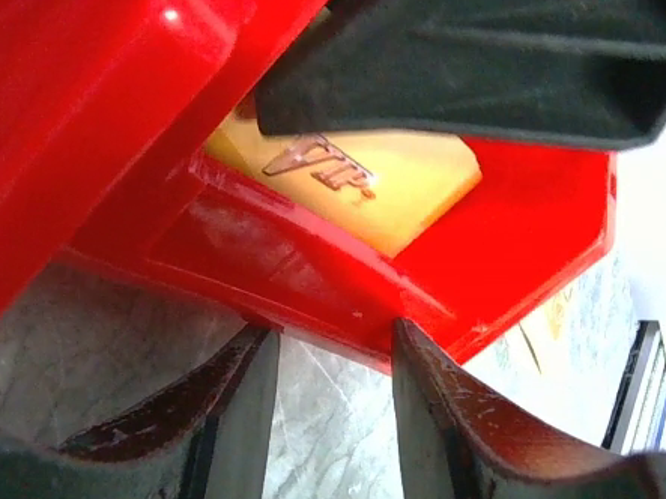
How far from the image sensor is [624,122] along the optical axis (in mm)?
115

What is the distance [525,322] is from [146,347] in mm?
185

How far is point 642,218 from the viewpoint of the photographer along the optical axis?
1.568ft

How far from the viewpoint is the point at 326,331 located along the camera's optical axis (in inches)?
5.34

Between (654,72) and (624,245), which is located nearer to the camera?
(654,72)

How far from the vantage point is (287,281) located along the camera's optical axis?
117 millimetres

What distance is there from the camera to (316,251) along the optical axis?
11.4cm

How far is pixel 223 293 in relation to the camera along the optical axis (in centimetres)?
11.3

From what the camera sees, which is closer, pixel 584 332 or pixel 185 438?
pixel 185 438

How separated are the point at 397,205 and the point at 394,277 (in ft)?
0.100

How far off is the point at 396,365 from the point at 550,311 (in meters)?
0.187

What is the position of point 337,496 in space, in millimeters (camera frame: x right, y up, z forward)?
(1, -77, 182)

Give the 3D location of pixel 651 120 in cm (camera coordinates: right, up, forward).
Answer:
(6.1, 2.5, 11.1)

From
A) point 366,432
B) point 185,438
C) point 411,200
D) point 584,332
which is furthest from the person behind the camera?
point 584,332

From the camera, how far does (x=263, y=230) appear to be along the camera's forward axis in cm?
10.5

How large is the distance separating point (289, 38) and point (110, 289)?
0.077 metres

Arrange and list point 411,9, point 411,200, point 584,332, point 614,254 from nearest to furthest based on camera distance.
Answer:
1. point 411,9
2. point 411,200
3. point 584,332
4. point 614,254

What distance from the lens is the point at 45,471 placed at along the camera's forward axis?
0.041 m

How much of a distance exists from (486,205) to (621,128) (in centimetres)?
5.8

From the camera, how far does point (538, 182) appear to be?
16.7 cm

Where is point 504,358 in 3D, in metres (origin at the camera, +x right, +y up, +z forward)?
(0.081, -0.052, 0.278)

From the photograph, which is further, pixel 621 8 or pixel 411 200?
pixel 411 200

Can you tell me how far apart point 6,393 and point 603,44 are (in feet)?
0.413
